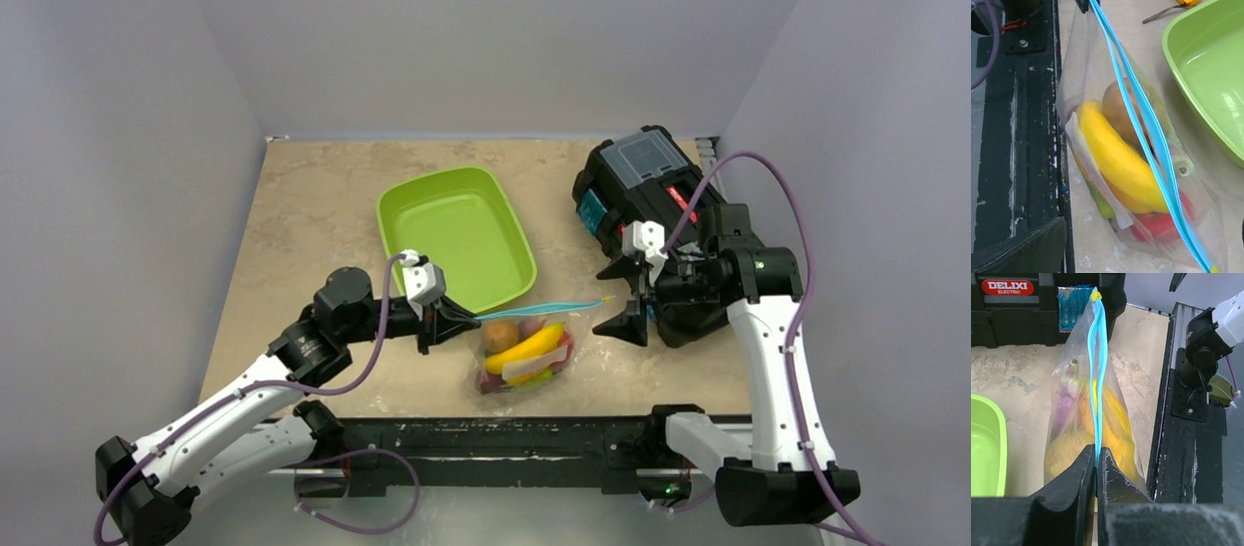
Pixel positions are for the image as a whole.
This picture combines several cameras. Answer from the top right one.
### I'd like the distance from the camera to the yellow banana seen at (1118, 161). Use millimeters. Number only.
278

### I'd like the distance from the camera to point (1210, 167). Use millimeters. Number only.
425

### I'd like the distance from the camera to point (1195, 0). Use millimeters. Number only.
550

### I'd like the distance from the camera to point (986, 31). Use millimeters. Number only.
586

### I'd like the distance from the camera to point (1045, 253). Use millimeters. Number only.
119

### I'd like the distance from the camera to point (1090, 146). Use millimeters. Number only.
297

